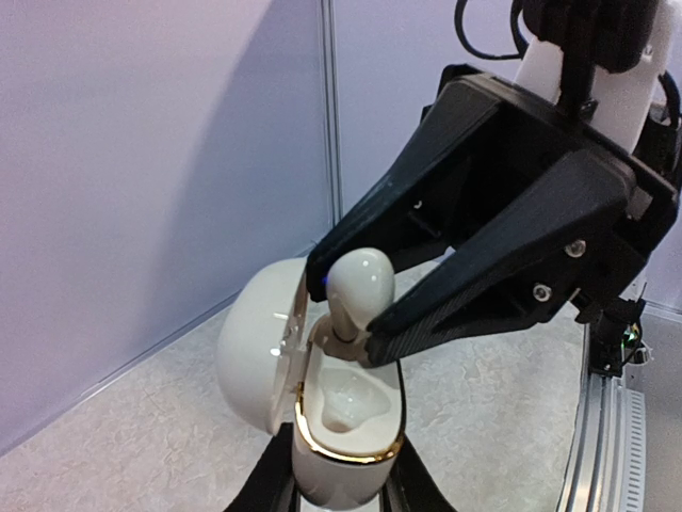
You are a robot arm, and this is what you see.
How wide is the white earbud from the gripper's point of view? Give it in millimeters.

My estimate is 16 millimeters.

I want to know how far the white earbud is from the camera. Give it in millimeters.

The depth is 83 millimeters.

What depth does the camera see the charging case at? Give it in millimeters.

That's 69 millimeters.

